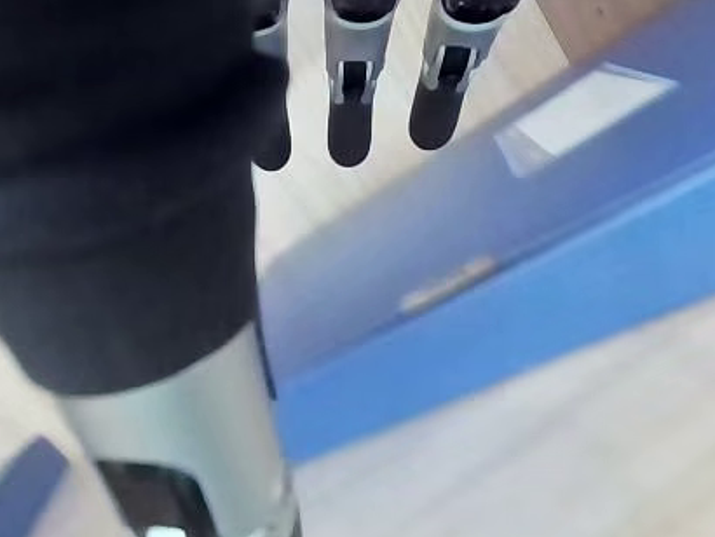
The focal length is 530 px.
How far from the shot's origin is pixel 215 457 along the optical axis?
62 mm

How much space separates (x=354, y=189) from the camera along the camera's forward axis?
438 millimetres

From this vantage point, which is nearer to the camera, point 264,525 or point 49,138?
point 49,138

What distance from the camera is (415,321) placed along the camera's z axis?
19.9 cm

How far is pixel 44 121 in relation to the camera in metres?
0.042

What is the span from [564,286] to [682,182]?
45 mm

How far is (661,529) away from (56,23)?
14.8cm

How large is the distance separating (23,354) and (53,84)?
31 millimetres

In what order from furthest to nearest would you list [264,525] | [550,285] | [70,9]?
[550,285] → [264,525] → [70,9]

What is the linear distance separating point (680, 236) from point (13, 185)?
18.3 cm

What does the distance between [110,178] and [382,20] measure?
0.375 ft

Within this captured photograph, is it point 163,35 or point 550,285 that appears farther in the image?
point 550,285

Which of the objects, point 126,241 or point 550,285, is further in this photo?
point 550,285

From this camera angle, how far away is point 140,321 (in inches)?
2.06

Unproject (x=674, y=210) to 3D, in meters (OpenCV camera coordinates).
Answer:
(0.094, -0.017, 0.174)

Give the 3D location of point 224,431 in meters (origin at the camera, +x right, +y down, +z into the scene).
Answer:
(-0.016, 0.019, 0.061)

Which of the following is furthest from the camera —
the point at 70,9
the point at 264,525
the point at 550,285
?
the point at 550,285

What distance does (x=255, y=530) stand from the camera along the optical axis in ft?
0.227

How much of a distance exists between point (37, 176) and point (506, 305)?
0.168 meters

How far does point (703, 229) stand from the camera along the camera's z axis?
174 millimetres

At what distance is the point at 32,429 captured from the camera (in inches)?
16.47

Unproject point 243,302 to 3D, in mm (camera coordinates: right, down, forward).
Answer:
(-13, 4, 60)

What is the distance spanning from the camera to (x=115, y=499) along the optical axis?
0.063 meters
